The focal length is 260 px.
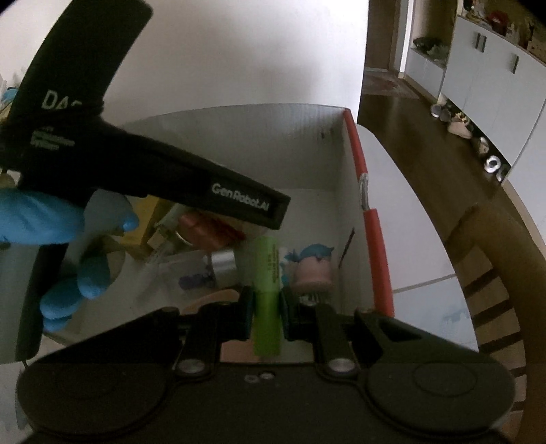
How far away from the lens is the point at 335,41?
73.7 cm

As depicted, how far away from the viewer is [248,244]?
240mm

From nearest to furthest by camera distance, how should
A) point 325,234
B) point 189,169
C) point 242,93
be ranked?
point 189,169
point 325,234
point 242,93

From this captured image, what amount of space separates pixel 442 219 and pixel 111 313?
1.39 m

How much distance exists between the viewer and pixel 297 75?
2.840 ft

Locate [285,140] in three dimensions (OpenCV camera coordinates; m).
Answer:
(0.016, -0.086, 0.226)

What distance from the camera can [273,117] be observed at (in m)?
0.21

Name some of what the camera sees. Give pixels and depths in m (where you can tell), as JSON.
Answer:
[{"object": "silver cylinder", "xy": [224, 263], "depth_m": 0.193}, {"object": "blue glove", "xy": [44, 222]}, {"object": "green cylindrical battery", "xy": [268, 293], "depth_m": 0.136}]

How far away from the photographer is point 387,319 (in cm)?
8.5

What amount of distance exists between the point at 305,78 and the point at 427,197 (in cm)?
88.6

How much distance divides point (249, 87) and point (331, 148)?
844 mm

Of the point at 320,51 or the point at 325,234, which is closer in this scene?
the point at 325,234

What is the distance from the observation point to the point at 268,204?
13.2 centimetres

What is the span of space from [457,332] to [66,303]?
0.29 meters

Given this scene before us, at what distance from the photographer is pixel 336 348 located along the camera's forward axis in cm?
6.9

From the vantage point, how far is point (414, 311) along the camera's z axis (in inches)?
7.60

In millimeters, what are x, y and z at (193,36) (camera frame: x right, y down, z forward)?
(-266, -697, 677)

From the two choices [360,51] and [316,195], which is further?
[360,51]
